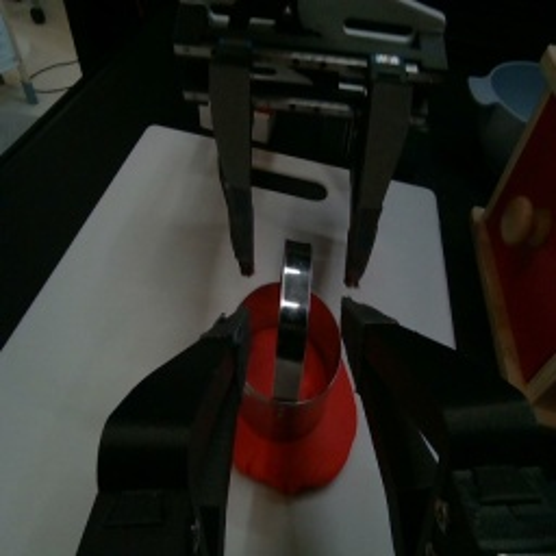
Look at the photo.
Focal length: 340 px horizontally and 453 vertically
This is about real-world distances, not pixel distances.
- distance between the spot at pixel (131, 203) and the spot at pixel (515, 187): 31.2 cm
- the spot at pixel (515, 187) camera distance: 26.1 cm
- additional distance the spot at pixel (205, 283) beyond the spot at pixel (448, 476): 17.8 cm
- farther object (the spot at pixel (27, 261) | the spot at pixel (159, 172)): the spot at pixel (159, 172)
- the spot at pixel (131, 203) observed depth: 29.1 cm
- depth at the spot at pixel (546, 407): 20.8 cm
